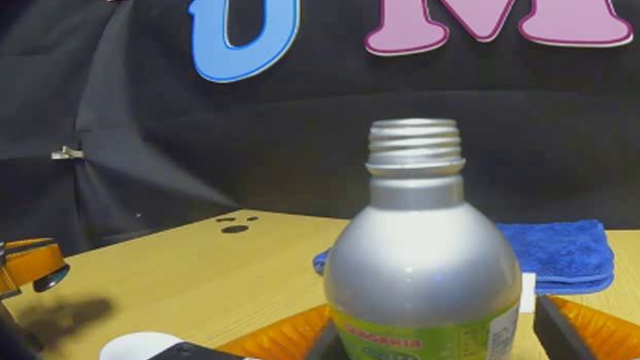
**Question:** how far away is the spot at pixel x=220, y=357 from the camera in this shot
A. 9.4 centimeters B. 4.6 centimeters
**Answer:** A

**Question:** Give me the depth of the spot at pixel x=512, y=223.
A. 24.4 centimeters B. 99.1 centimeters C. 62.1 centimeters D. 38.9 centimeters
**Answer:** D

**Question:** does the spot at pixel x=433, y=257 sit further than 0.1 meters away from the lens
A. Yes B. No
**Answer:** B

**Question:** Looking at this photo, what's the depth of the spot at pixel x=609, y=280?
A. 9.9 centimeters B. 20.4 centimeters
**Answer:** B

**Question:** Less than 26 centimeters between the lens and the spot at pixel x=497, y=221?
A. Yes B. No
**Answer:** B

